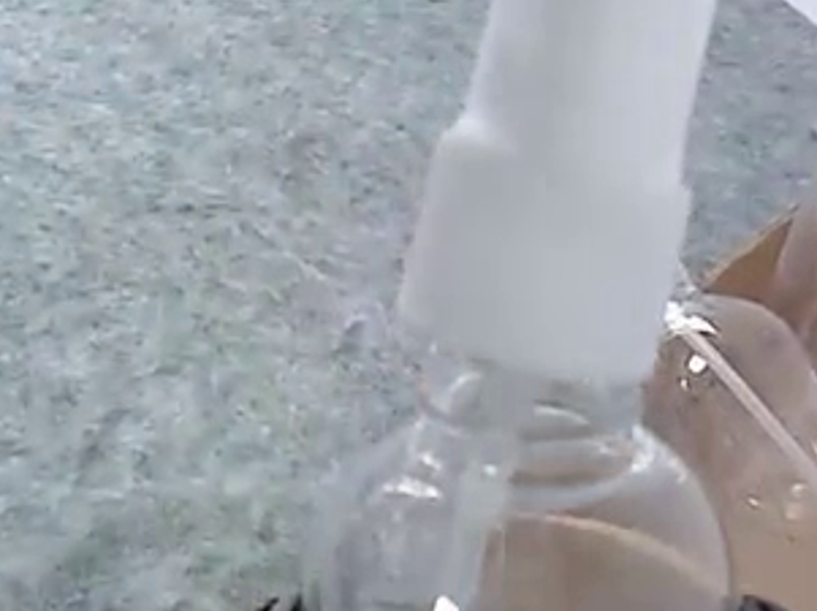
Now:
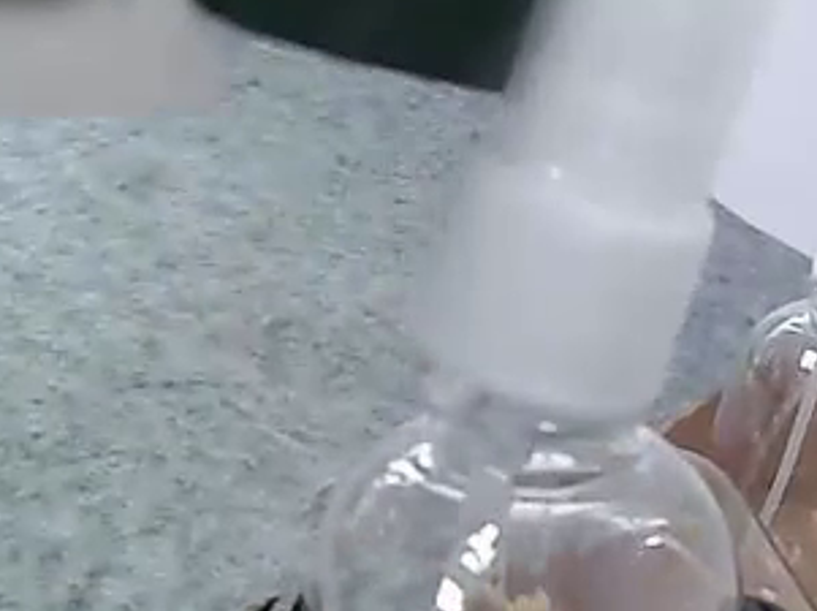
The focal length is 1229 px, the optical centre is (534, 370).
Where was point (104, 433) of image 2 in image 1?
[117, 262]
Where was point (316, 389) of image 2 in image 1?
[344, 214]
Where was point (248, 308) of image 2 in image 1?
[270, 122]
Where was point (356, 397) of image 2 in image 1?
[388, 223]
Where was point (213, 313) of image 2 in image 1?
[232, 128]
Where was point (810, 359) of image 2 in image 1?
out of view
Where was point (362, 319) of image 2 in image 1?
[393, 133]
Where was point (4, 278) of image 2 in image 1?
[5, 88]
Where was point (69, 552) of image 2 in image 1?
[82, 395]
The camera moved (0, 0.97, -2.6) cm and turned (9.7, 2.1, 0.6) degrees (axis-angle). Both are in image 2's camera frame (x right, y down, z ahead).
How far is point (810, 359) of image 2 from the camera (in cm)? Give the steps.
Match in image 1: out of view, so can't triangulate
Estimated depth ≈ 28.6 cm
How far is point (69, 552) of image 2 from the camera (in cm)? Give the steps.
Match in image 1: (82, 395)
Lens distortion: small
Without the rotation = (82, 395) rotated by (-9.7, -2.1, -0.6) degrees = (23, 613)
Parallax in y = 613 − 552 = 61 px
Pixels from centre = 613 − 370 = 243 px
Depth = (focal length × move down − pixels from centre × move ahead) ÷ parallax = (1229 × 0.97 − 243 × (-2.6)) ÷ 61 = (1192.13 − (-631.8)) ÷ 61 = 1823.93 ÷ 61 = 29.9 cm
